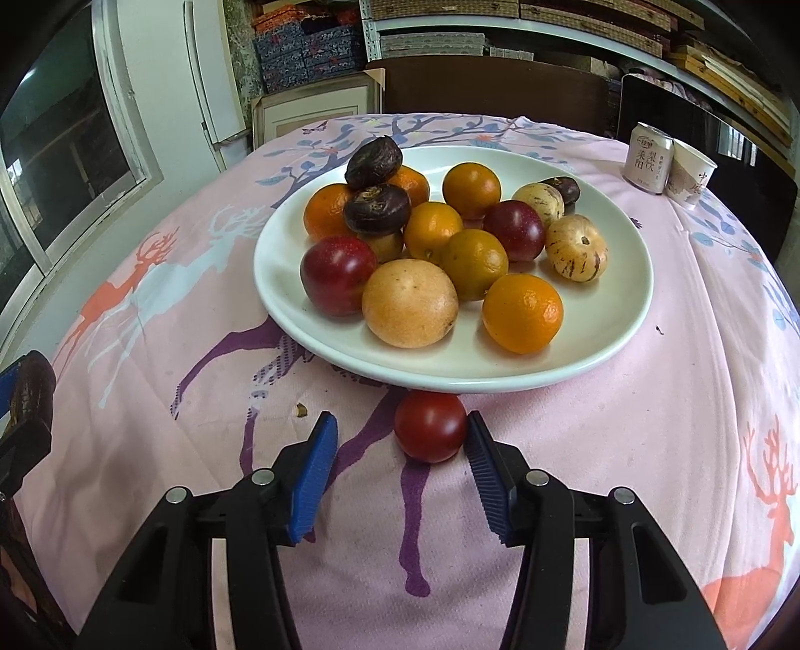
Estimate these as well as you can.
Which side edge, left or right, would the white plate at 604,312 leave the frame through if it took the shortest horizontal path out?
Right.
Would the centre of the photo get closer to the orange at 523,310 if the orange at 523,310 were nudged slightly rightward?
No.
